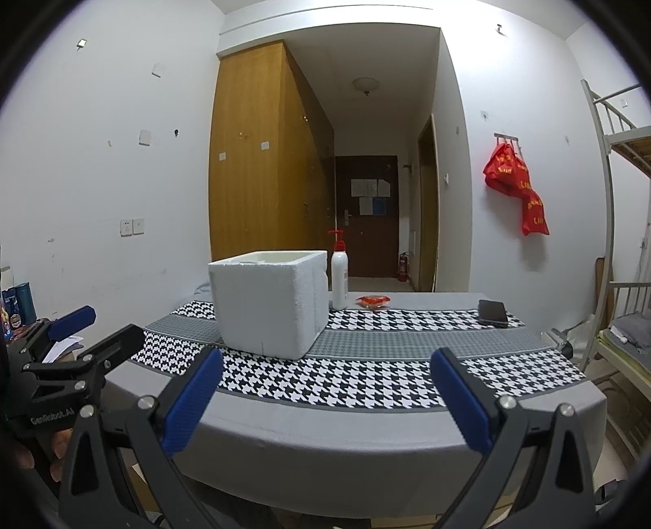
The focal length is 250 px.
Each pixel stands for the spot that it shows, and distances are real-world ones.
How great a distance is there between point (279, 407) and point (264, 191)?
1583 millimetres

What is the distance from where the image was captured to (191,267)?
61.87 inches

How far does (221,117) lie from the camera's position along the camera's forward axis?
154.5 cm

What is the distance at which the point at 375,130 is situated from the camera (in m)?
3.598

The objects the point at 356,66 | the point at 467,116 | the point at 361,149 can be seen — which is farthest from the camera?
the point at 361,149

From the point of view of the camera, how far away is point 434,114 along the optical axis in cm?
179.4

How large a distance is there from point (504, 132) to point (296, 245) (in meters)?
1.855

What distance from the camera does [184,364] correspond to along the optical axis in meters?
0.367

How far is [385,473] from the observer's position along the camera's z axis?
0.205m

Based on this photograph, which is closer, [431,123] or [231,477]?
[231,477]

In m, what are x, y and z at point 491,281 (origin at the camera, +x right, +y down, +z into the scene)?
(1.068, 0.029, 1.357)

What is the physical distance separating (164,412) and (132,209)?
1.431 m

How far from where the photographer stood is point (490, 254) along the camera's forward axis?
1.324m

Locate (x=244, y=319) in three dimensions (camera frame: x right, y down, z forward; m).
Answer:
(-0.138, 0.072, 0.403)

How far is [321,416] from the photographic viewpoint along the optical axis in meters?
0.268

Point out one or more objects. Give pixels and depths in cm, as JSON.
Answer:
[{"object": "houndstooth cloth", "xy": [366, 383], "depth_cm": 33.2}, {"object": "small red packet", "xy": [373, 301], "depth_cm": 62.2}, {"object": "dark phone", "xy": [493, 312], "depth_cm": 51.1}, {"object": "white pump bottle", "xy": [339, 277], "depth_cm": 61.1}]

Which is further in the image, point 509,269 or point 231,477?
point 509,269

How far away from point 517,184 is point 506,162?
0.153m
